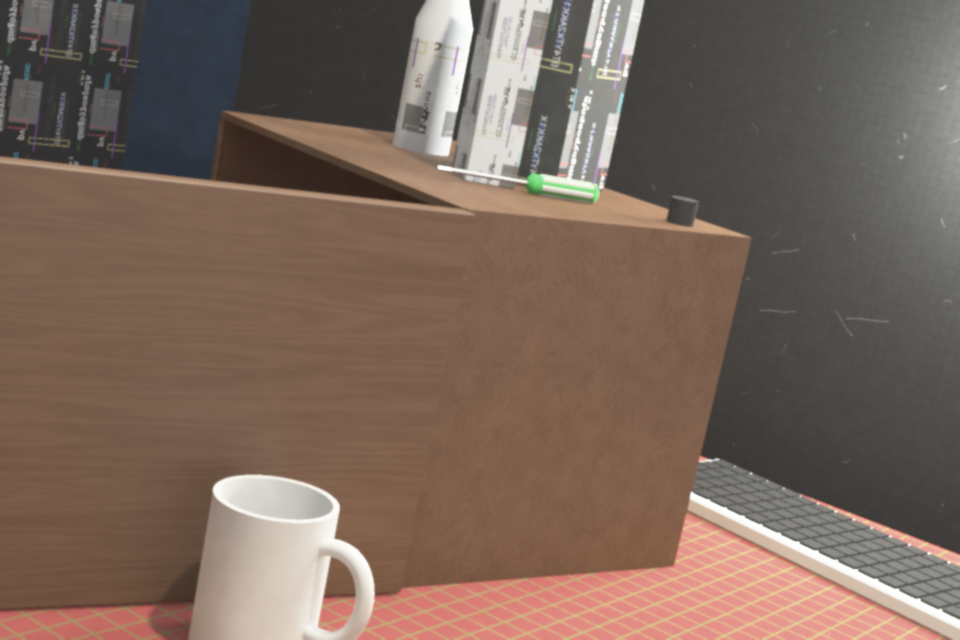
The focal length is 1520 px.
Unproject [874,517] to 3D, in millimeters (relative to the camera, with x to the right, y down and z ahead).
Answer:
(383, 192, 1471)

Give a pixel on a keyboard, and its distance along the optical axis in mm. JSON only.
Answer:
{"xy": [831, 545], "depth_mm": 1236}

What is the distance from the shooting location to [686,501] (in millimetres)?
1150

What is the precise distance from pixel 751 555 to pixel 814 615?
0.113 meters

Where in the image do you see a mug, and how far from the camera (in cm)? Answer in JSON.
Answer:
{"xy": [272, 563], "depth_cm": 83.9}

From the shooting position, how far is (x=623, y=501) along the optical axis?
1.112 m

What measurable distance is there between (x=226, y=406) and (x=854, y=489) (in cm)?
78.6

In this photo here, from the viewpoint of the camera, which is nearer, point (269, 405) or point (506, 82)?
point (269, 405)

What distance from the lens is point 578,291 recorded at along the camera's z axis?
1030 millimetres

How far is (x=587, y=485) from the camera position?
1.086 meters

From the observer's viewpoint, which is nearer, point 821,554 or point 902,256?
point 821,554

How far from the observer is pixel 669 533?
3.770ft

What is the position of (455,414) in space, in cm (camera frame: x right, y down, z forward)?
(-1.6, 6.2, 100.0)

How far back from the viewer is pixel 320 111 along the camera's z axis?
1.881 metres

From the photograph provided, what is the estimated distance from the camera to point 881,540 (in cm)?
127.6

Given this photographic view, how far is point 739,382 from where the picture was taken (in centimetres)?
155.1

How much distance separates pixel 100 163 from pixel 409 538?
2.812 m

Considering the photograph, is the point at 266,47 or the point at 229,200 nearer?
the point at 229,200

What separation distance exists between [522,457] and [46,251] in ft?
1.214
